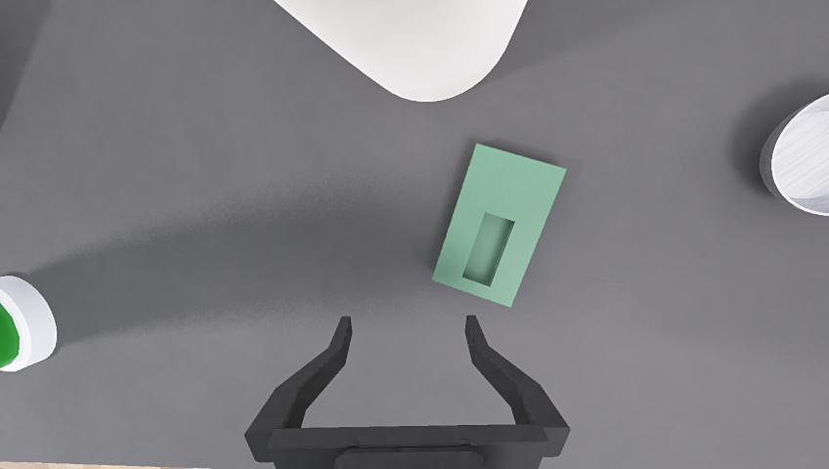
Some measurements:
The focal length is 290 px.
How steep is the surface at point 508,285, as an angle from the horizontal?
0 deg
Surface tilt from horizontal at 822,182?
0 deg
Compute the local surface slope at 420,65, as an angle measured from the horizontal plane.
87 deg
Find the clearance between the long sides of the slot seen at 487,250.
1.8 centimetres
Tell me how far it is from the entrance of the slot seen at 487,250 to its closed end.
0.9 centimetres
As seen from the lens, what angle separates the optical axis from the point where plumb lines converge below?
15 deg
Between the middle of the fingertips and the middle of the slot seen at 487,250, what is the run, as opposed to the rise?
5.1 centimetres
